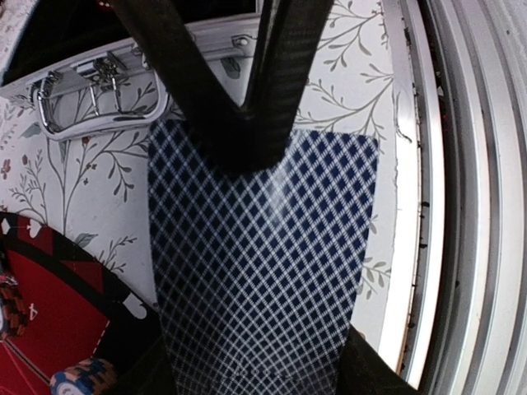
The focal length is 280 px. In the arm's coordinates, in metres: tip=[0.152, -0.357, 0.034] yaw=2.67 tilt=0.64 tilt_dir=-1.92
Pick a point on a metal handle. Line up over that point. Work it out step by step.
Metal handle: pixel (121, 119)
Where the gripper would land: (262, 335)
Error right in the image ~ -0.081 m
Error up in the image ~ 0.102 m
Image right, in the arm's axes = (cos(yaw), sin(yaw)) = (cos(2.67), sin(2.67)) = (-0.891, 0.454)
Image up, in the arm's axes = (-sin(yaw), cos(yaw)) = (-0.454, -0.891)
Move = error right * image right + error up * image up = -0.081 * (-0.891, 0.454) + 0.102 * (-0.454, -0.891) = (0.026, -0.128) m
New position = tip + move = (0.152, -0.357) + (0.026, -0.128) = (0.178, -0.485) m
Length of the move = sqrt(0.026**2 + (-0.128)**2) = 0.131 m
Lined up already (within 0.02 m)? 0.131 >= 0.02, so no
